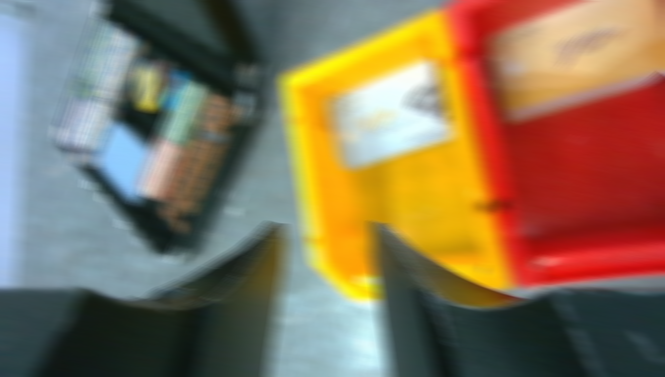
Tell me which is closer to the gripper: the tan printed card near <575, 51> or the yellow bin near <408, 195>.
The yellow bin
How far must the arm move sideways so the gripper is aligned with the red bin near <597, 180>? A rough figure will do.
Right by 18 cm
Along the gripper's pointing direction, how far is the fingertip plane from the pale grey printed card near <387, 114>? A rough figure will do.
Approximately 13 cm
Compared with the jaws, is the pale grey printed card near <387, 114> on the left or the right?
Right
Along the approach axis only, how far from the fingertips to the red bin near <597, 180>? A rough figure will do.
Approximately 7 cm
